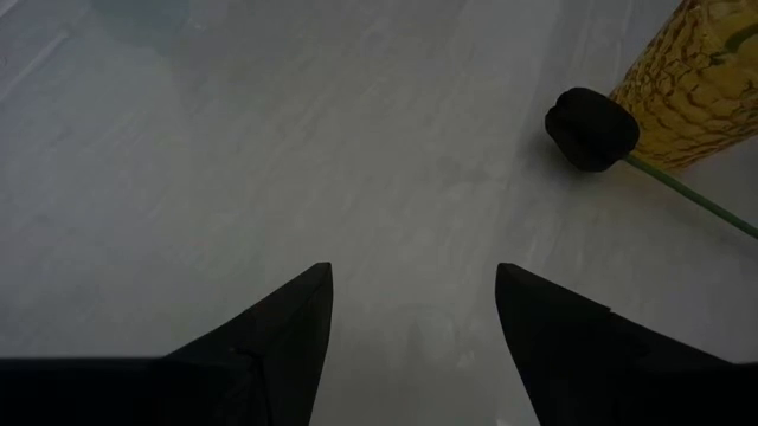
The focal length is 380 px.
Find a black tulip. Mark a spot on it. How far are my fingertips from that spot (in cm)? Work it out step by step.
Where the fingertips would meet: at (417, 284), depth: about 11.0 cm
Black tulip: at (591, 128), depth: about 18.6 cm
Forward = object depth - fingertip depth = 18.6 - 11.0 = 7.6 cm
Right of the fingertips: about 9.3 cm
Down from the fingertips: about -6.3 cm
Distance = sqrt(forward^2 + right^2 + down^2) = sqrt(7.6^2 + 9.3^2 + (-6.3)^2) = 13.6 cm
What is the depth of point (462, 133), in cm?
22.1
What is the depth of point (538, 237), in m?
0.201
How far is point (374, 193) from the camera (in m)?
0.203
